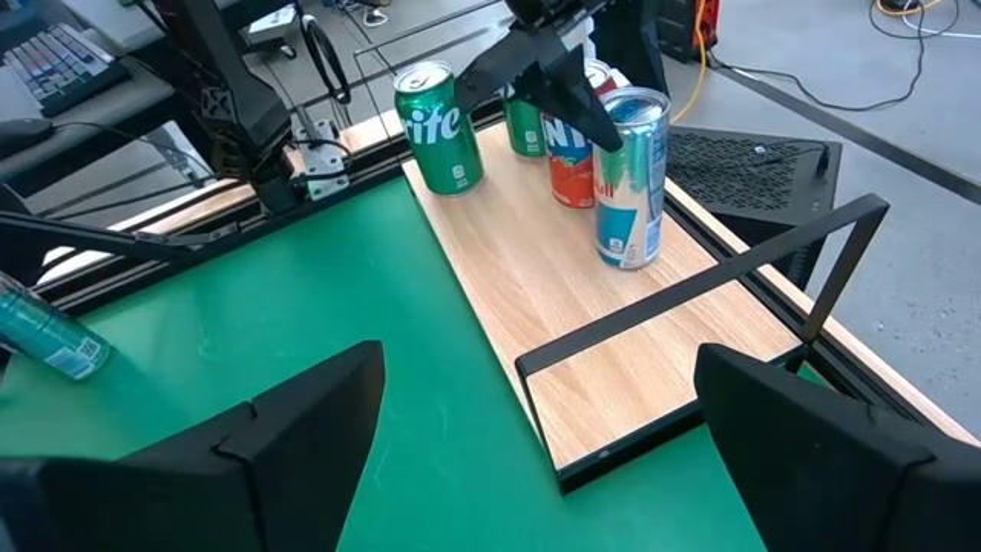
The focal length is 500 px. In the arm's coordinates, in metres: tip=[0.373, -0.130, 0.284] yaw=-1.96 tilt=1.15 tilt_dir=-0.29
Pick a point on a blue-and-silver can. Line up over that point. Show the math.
Blue-and-silver can: at (629, 181)
Spot straight below the gripper: below the picture
Gap right in the picture ≈ 0.057 m
Gap up in the picture ≈ 0.232 m
Picture right, in the arm's axes = (cos(yaw), sin(yaw)) = (cos(-1.96), sin(-1.96)) = (-0.379, -0.925)
Picture up, in the arm's axes = (-sin(yaw), cos(yaw)) = (0.925, -0.379)
Move = gap right * picture right + gap up * picture up = 0.057 * (-0.379, -0.925) + 0.232 * (0.925, -0.379) = (0.193, -0.141) m
New position = tip + move = (0.373, -0.130) + (0.193, -0.141) = (0.566, -0.271) m
Length of the move = sqrt(0.193^2 + (-0.141)^2) = 0.239 m
Lined up already (within 0.02 m)? 0.239 >= 0.02, so no
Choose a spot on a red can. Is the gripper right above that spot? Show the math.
Red can: at (570, 166)
Spot straight below the gripper: below the picture
Gap right in the picture ≈ 0.021 m
Gap up in the picture ≈ 0.311 m
Picture right, in the arm's axes = (cos(yaw), sin(yaw)) = (cos(-1.96), sin(-1.96)) = (-0.379, -0.925)
Picture up, in the arm's axes = (-sin(yaw), cos(yaw)) = (0.925, -0.379)
Move = gap right * picture right + gap up * picture up = 0.021 * (-0.379, -0.925) + 0.311 * (0.925, -0.379) = (0.280, -0.137) m
New position = tip + move = (0.373, -0.130) + (0.280, -0.137) = (0.653, -0.267) m
Length of the move = sqrt(0.280^2 + (-0.137)^2) = 0.312 m
Lined up (within 0.02 m)? 0.312 >= 0.02, so no
